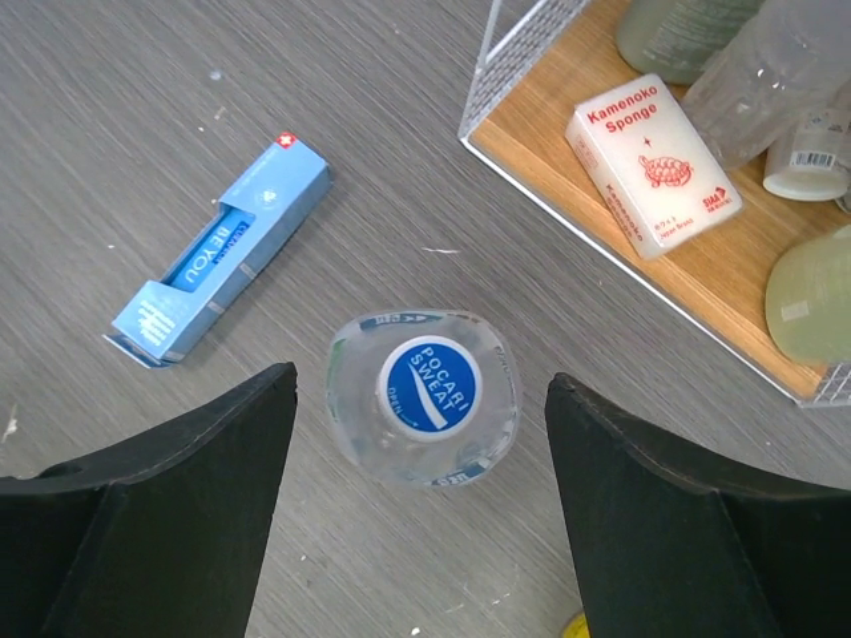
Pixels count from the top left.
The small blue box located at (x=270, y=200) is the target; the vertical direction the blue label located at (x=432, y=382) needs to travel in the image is up.
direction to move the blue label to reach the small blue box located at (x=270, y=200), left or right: left
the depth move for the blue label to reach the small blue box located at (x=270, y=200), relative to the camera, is farther
